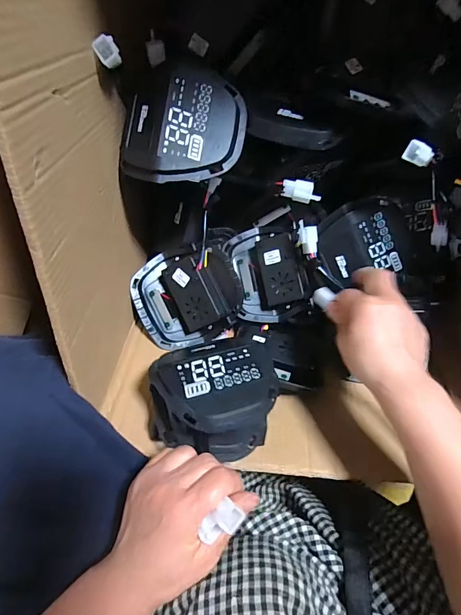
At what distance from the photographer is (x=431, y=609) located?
308mm

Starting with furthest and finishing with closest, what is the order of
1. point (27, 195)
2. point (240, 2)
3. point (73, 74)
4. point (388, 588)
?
1. point (240, 2)
2. point (388, 588)
3. point (73, 74)
4. point (27, 195)

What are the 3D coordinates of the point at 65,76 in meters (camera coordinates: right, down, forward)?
(-0.119, -0.167, 0.275)

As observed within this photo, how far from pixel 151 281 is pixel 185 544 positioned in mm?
307

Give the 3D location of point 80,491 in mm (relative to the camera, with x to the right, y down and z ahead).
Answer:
(-128, 156, 324)

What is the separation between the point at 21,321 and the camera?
0.425m

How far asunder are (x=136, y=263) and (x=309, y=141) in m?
0.257

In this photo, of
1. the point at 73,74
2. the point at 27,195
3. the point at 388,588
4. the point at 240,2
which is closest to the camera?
the point at 27,195

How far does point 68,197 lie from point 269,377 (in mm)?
242

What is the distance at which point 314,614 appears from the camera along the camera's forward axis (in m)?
0.276

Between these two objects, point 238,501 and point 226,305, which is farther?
point 226,305

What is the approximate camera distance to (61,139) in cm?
27.6

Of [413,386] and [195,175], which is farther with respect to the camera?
[195,175]

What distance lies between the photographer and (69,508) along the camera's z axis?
318mm

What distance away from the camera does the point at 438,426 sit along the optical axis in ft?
0.963

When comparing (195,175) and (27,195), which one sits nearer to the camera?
(27,195)

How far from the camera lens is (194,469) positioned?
30.5 cm

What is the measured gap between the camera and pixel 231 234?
1.685 feet

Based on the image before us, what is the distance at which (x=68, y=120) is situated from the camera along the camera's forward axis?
0.943ft

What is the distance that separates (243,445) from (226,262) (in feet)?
0.711

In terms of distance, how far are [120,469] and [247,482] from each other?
0.194 m

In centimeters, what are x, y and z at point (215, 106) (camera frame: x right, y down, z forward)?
(-1.5, -20.1, 38.2)

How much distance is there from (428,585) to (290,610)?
128mm
